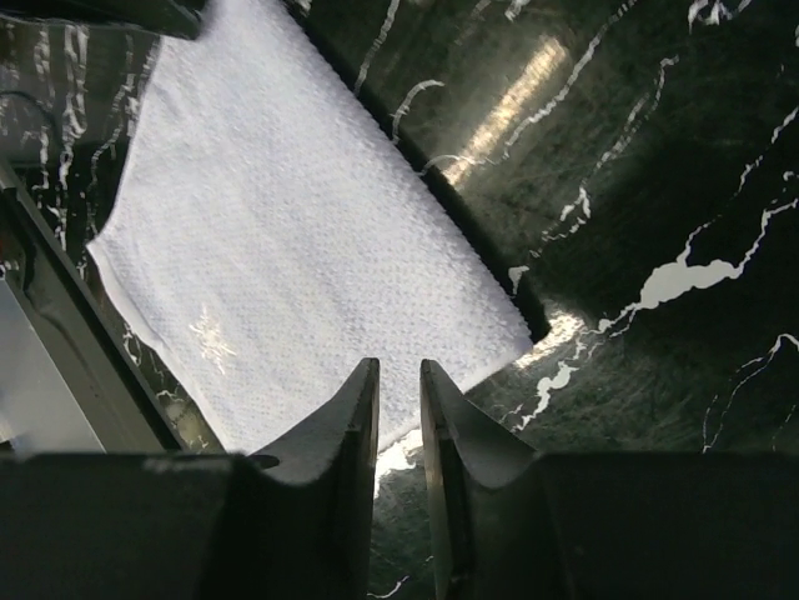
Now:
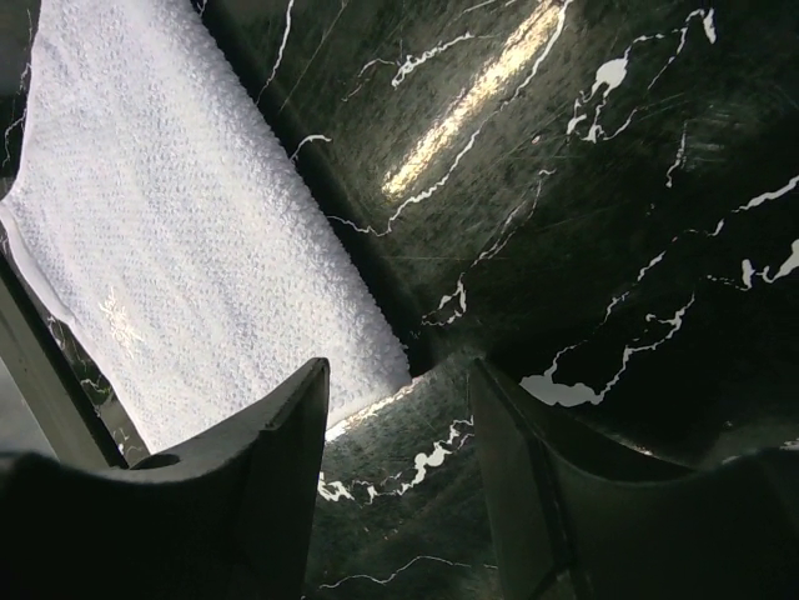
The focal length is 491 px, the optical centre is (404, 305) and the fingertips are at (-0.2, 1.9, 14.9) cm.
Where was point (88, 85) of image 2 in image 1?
[196, 120]
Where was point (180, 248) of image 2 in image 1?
[286, 255]
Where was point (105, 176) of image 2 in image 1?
[208, 201]
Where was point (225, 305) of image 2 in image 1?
[333, 303]
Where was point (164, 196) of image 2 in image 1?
[271, 210]
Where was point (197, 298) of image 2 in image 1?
[302, 301]
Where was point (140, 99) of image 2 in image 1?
[252, 124]
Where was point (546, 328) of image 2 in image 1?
[676, 212]
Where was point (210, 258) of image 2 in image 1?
[317, 261]
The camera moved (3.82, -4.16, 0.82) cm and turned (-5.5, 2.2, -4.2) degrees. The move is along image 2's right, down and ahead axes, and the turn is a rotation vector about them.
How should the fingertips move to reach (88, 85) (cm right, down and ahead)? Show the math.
Match in image 1: (196, 120)
Lens distortion: small
Corrected for the turn = (196, 120) rotated by (5.5, -2.2, 4.2) degrees = (180, 44)
Disparity in x = 180 - 88 = 92 px
Pixels from centre = 180 - 404 = -224 px
Depth = (focal length × move right - pixels from centre × move ahead) / disparity = (491 × 3.82 - (-224) × 0.82) / 92 = (1875.62 - (-183.68)) / 92 = 2059.3 / 92 = 22.4 cm
Right of the camera ≈ -14.7 cm
Down from the camera ≈ -10.2 cm
From the fingertips = (right, down, depth) - fingertips = (-14.7, -10.2, 22.4) - (-0.2, 1.9, 14.9) = (-14.5, -12.1, 7.5) cm
Between the fingers? no
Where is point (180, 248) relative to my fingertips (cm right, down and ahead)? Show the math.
Match in image 1: (286, 255)
Lens distortion: small
Corrected for the turn = (286, 255) rotated by (5.5, -2.2, 4.2) degrees = (270, 197)
Disparity in x = 270 - 180 = 90 px
Pixels from centre = 270 - 404 = -134 px
Depth = (focal length × move right - pixels from centre × move ahead) / disparity = (491 × 3.82 - (-134) × 0.82) / 90 = (1875.62 - (-109.88)) / 90 = 1985.5 / 90 = 22.1 cm
Right of the camera = (x - centre x) × depth / focal length = (180 - 404) × 22.1 / 491 = -10.1 cm
Down from the camera = (y - centre y) × depth / focal length = (248 - 305) × 22.1 / 491 = -2.6 cm
From the fingertips = (right, down, depth) - fingertips = (-10.1, -2.6, 22.1) - (-0.2, 1.9, 14.9) = (-9.9, -4.5, 7.2) cm
Between the fingers? no
